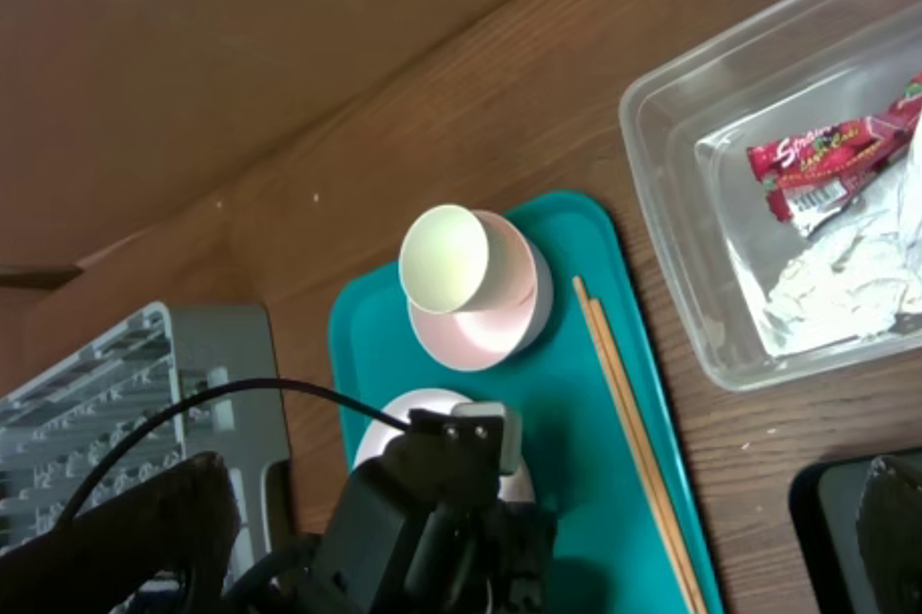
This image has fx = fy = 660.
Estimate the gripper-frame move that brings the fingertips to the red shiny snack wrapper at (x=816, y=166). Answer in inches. right by 6.2, down by 1.6 and forward by 11.6
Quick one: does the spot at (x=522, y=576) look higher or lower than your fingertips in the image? Lower
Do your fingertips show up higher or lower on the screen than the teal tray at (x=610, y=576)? Higher
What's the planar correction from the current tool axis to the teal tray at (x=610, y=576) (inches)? right by 1.8 and down by 12.9
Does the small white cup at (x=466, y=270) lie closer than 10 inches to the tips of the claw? No
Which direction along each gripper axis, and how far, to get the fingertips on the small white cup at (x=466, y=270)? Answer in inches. left by 2.2, down by 5.1 and forward by 13.0
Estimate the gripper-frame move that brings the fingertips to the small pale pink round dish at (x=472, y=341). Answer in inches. left by 2.2, down by 7.7 and forward by 13.7
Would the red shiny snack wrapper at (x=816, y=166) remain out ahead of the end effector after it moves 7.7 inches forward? Yes
